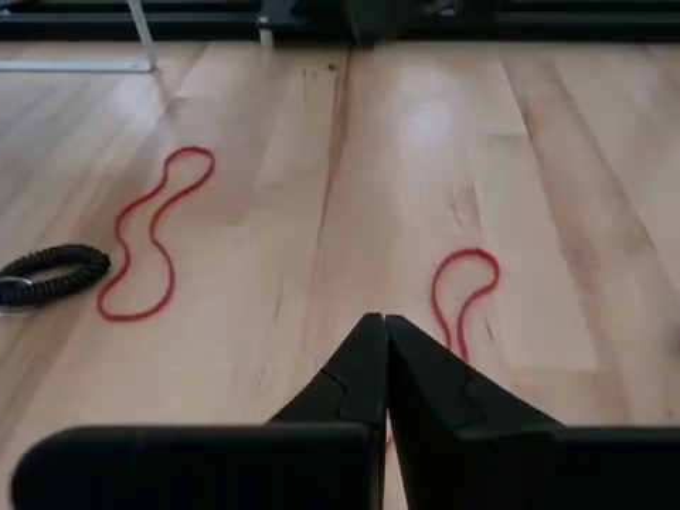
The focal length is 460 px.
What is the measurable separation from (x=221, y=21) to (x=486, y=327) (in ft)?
1.31

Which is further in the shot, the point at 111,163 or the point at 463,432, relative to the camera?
the point at 111,163

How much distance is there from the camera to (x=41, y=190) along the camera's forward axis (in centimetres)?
29.8

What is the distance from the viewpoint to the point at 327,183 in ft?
0.96

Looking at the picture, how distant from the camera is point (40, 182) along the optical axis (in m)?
0.31

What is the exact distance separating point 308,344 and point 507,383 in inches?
3.49

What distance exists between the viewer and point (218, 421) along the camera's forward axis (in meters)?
0.19

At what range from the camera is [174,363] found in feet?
0.68

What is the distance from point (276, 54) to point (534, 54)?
9.35 inches

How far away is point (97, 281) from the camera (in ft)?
0.79

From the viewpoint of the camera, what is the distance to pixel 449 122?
34.0 centimetres

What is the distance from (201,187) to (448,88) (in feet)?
0.71

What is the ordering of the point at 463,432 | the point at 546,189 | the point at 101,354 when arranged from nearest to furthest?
the point at 463,432 → the point at 101,354 → the point at 546,189

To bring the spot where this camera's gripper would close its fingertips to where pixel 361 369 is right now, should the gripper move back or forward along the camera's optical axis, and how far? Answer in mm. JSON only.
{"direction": "back", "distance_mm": 33}

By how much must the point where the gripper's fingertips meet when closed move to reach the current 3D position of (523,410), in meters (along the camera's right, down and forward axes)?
(0.014, 0.001, -0.047)

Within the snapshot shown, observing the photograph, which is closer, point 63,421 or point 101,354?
point 63,421

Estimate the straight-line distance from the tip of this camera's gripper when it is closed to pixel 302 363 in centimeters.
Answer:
10.2

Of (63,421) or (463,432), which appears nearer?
(463,432)

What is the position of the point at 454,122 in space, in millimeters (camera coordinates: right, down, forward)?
(84, -98, 340)

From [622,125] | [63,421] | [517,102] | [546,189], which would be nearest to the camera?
[63,421]

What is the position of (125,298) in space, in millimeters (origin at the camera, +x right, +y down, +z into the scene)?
(-109, 22, 234)

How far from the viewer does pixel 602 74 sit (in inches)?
15.20

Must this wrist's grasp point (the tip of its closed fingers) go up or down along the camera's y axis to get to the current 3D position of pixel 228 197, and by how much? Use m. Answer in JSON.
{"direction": "up", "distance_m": 0.056}

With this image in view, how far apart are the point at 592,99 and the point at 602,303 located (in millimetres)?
211

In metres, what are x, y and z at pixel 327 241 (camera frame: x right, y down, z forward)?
(-0.007, -0.007, 0.257)

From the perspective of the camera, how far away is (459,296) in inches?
8.94

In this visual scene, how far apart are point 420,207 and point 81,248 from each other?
7.47 inches
